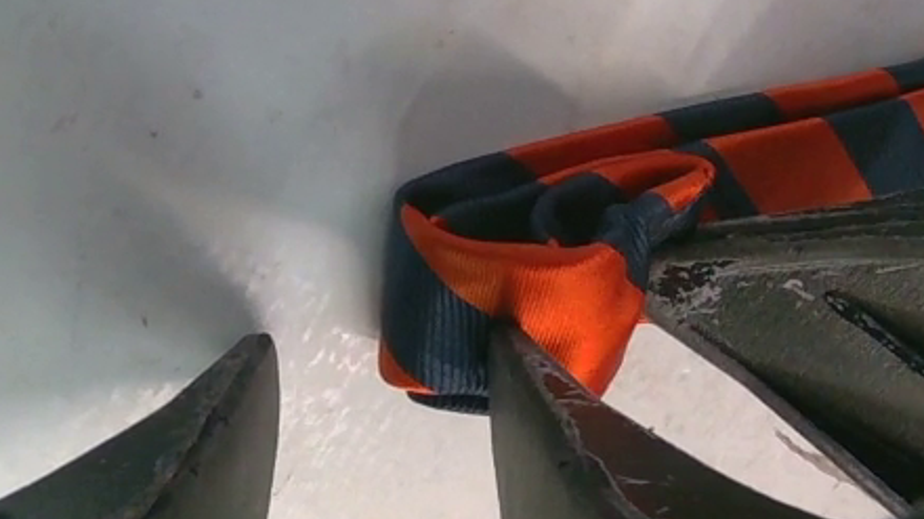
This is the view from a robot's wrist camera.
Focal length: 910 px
I'm aiming for the fabric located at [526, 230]: left or right from here? Answer: Pretty sure it's right.
